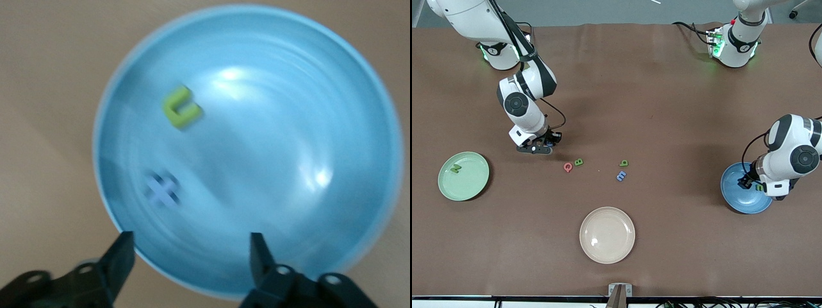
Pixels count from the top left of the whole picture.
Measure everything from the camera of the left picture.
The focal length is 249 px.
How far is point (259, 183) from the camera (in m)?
0.186
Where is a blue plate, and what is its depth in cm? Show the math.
Pixel: (288, 128)
Edge pixels: (99, 187), (394, 108)
Apparent size = √((394 - 99)² + (187 - 108)²) = 305 px
Actual size ≈ 19.6 cm
Distance from the camera = focal length · actual size / apparent size = 249 · 19.6 / 305 = 16.0 cm
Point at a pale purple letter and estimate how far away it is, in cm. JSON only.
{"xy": [163, 188], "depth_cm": 19.6}
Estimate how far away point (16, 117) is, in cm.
20.9
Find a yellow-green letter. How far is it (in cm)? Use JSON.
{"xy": [172, 111], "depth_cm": 17.7}
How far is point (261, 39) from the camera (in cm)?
15.5
